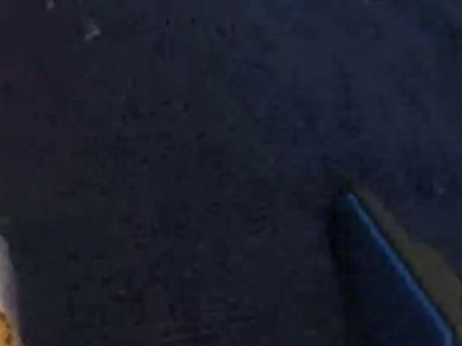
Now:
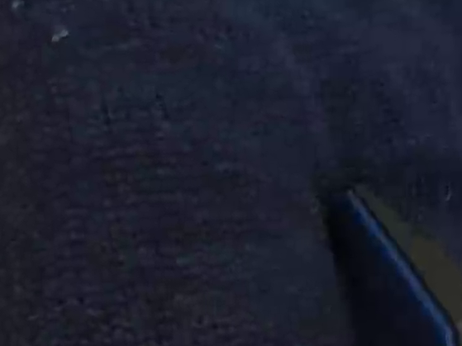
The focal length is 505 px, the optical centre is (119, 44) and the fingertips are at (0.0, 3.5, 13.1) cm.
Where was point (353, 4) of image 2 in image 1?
[347, 15]
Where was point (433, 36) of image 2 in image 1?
[420, 48]
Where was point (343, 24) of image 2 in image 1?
[339, 33]
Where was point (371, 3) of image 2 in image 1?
[363, 15]
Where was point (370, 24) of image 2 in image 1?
[363, 34]
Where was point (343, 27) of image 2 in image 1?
[339, 36]
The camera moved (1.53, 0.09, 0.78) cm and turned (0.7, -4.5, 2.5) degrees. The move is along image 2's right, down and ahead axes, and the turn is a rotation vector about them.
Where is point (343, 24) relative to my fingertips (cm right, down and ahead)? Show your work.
Match in image 1: (339, 33)
Lens distortion: significant, but it mostly cancels in the depth
Corrected for the turn = (339, 33) rotated by (-0.7, 4.5, -2.5) degrees = (387, 28)
Shift in x = 387 - 343 = 44 px
Pixels from centre = 387 - 119 = 268 px
Depth = (focal length * move right - pixels from centre * move ahead) / shift = (505 * 1.53 - 268 * 0.78) / 44 = (772.65 - 209.04) / 44 = 563.61 / 44 = 12.8 cm
Right of the camera ~ 6.1 cm
Down from the camera ~ -0.6 cm
From the fingertips = (right, down, depth) - fingertips = (6.1, -0.6, 12.8) - (0.0, 3.5, 13.1) = (6.1, -4.1, -0.3) cm
Between the fingers? no
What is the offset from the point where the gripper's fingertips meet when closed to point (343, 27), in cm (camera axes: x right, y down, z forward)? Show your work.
Match in image 1: (339, 36)
Lens distortion: significant, but it mostly cancels in the depth
Corrected for the turn = (339, 36) rotated by (-0.7, 4.5, -2.5) degrees = (387, 31)
Shift in x = 387 - 343 = 44 px
Pixels from centre = 387 - 119 = 268 px
Depth = (focal length * move right - pixels from centre * move ahead) / shift = (505 * 1.53 - 268 * 0.78) / 44 = (772.65 - 209.04) / 44 = 563.61 / 44 = 12.8 cm
Right of the camera ~ 6.1 cm
Down from the camera ~ -0.5 cm
From the fingertips = (right, down, depth) - fingertips = (6.1, -0.5, 12.8) - (0.0, 3.5, 13.1) = (6.1, -4.0, -0.3) cm
Between the fingers? no
